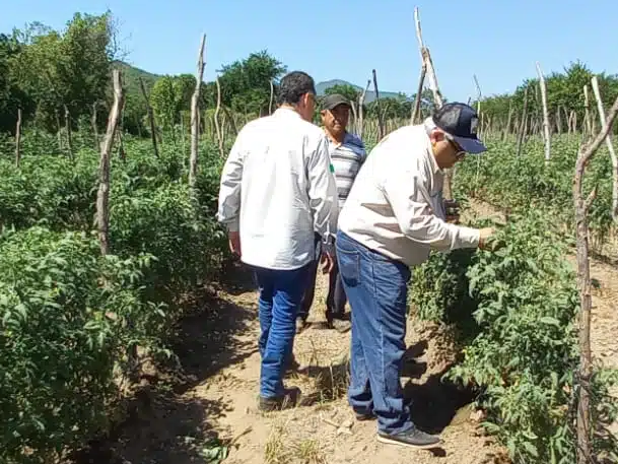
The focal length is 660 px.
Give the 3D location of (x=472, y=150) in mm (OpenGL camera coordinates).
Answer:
(828, 404, -3369)

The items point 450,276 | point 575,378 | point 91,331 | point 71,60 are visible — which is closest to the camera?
point 575,378

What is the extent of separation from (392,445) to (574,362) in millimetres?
1256

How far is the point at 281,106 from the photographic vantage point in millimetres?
4110

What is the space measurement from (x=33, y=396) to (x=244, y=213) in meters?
1.62

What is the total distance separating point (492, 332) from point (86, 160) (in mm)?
8100

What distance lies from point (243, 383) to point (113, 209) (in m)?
1.77

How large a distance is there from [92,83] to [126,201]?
2735 cm

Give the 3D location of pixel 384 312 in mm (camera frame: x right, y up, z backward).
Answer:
(392, -421, -3423)

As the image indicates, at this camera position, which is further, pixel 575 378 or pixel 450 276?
pixel 450 276

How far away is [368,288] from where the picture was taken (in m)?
3.47

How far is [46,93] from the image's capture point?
2751 centimetres

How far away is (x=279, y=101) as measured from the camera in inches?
167

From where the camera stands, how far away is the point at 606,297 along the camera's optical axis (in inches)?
268

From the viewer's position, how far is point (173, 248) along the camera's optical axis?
17.9 ft

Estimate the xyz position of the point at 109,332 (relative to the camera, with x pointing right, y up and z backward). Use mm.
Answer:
(-976, -497, -3256)

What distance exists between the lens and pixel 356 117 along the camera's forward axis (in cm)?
3314

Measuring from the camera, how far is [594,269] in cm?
817

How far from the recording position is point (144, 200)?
5217 millimetres

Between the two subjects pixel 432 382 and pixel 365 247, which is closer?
pixel 365 247

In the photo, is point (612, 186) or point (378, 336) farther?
point (612, 186)

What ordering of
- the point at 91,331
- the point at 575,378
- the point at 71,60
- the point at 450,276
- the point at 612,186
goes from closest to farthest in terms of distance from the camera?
the point at 575,378, the point at 91,331, the point at 450,276, the point at 612,186, the point at 71,60

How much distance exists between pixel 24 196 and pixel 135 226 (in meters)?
2.40
